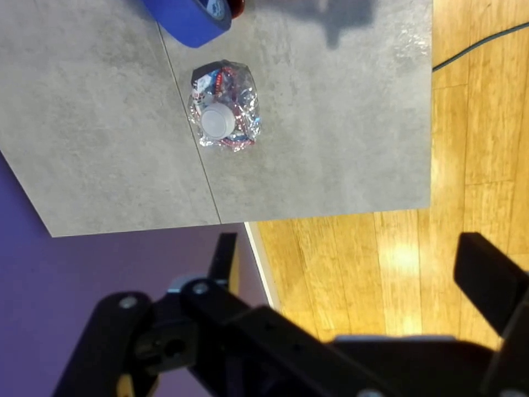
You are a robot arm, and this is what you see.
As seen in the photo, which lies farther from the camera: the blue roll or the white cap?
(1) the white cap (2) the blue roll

1

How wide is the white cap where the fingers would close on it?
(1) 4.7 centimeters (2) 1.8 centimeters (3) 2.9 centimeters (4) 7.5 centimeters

3

